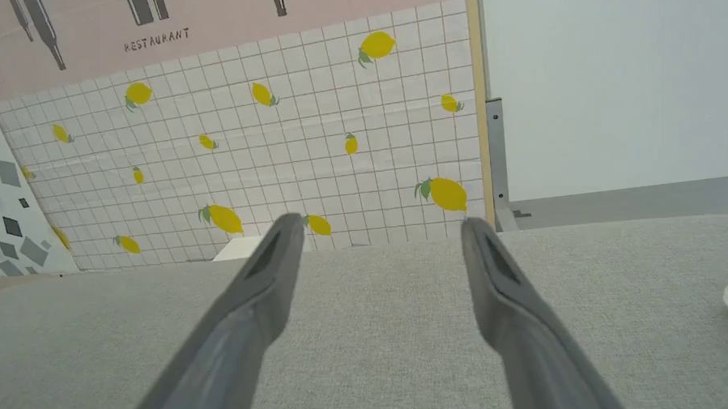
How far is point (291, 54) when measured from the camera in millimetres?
866

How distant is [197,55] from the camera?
0.904m

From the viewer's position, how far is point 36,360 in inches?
14.69

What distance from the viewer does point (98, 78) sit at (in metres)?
0.974

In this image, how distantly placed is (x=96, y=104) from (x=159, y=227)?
364mm

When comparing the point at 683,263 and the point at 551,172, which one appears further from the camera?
the point at 551,172

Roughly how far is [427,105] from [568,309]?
2.069 feet

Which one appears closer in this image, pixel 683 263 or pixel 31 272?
pixel 683 263

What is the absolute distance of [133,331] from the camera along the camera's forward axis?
38.2 cm

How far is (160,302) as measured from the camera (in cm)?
42.5

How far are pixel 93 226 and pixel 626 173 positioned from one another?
4.955 feet

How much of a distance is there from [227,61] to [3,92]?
2.222 ft

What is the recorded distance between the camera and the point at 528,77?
96.9 centimetres

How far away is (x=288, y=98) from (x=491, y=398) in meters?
0.800

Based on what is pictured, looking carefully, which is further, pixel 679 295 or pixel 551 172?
pixel 551 172

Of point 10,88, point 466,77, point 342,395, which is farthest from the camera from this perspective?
point 10,88

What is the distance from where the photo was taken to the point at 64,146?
1081mm

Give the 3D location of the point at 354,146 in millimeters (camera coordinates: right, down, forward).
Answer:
(-21, -135, 930)

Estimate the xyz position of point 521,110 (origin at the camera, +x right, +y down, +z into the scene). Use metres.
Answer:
(0.404, -0.240, 1.005)

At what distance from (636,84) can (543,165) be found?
28.2cm

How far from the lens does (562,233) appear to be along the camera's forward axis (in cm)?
40.6

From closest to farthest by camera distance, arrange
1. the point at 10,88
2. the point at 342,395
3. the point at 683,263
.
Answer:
the point at 342,395, the point at 683,263, the point at 10,88

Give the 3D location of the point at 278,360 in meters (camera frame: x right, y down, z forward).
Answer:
(-0.063, 0.116, 0.299)
